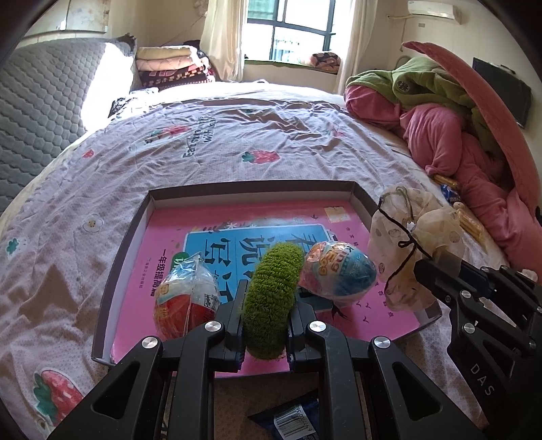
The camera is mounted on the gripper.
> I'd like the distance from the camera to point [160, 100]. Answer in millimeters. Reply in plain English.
Approximately 757 millimeters.
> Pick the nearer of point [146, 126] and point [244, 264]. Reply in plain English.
Point [244, 264], by the look of it.
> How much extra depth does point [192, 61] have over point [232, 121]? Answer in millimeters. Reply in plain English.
by 666 millimeters
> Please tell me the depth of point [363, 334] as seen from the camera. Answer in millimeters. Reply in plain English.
155 millimeters or so.
